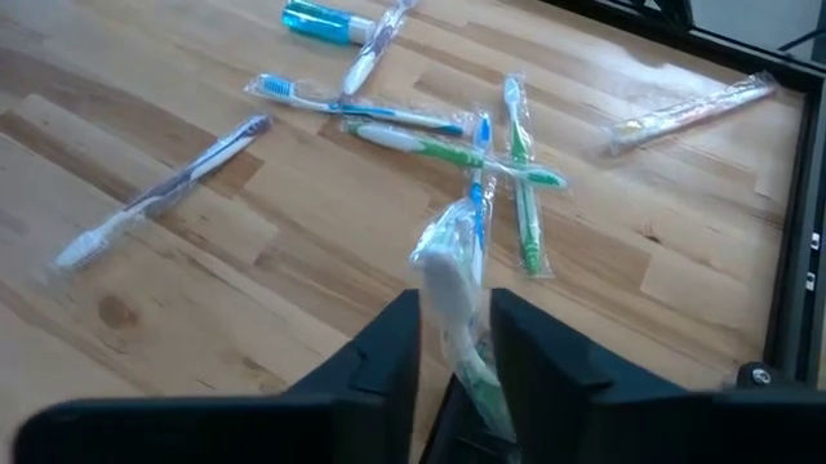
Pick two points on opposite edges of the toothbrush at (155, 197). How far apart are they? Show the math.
Actual size ≈ 19.0 cm
Edges: (57, 267), (269, 118)
Apparent size = √((269 − 57)² + (267 − 118)²) = 259 px
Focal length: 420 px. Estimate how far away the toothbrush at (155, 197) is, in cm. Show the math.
Depth = focal length × actual size / apparent size = 420 × 19.0 / 259 = 30.8 cm
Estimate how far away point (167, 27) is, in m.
0.42
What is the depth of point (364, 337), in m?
0.08
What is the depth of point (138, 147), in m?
0.35
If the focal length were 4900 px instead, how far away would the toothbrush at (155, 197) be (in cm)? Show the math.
Depth = focal length × actual size / apparent size = 4900 × 19.0 / 259 = 359.5 cm
